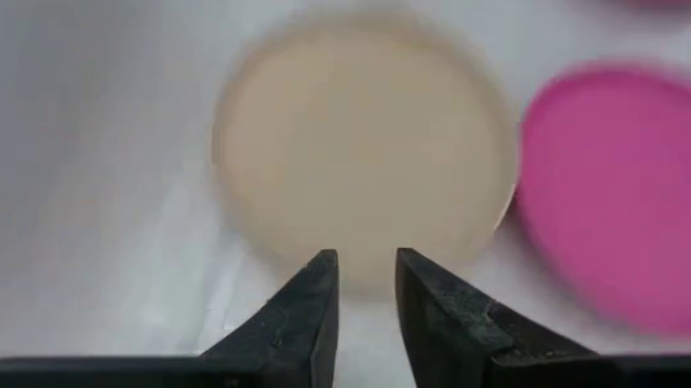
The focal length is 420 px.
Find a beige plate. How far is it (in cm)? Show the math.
Pixel: (367, 149)
Endpoints: (227, 202), (500, 94)
Size in pixels = sqrt((500 - 227)**2 + (202 - 94)**2) = 294 px
Actual size ~ 19.9 cm
Distance = focal length * actual size / size in pixels = 420 * 19.9 / 294 = 28.4 cm
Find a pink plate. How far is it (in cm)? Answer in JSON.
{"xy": [632, 187], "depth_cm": 29.3}
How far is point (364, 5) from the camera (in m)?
0.333
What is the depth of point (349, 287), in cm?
26.1
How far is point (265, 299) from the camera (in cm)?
25.7
